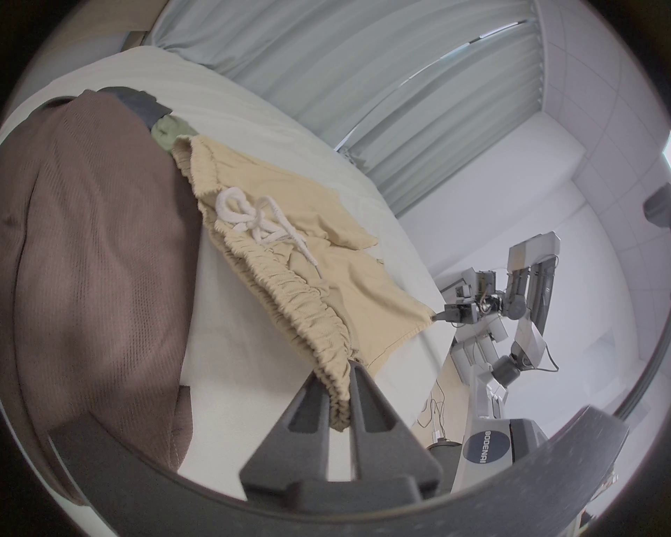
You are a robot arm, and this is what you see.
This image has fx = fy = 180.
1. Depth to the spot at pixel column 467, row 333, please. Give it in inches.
84.2 in.
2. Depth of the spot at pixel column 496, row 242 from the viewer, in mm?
1972 mm.
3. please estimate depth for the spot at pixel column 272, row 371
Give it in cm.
16.0 cm.
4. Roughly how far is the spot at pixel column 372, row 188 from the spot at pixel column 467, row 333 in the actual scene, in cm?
235.2 cm.
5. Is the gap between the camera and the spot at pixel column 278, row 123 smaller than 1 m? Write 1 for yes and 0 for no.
1
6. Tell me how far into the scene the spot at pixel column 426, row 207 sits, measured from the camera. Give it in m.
2.050 m.
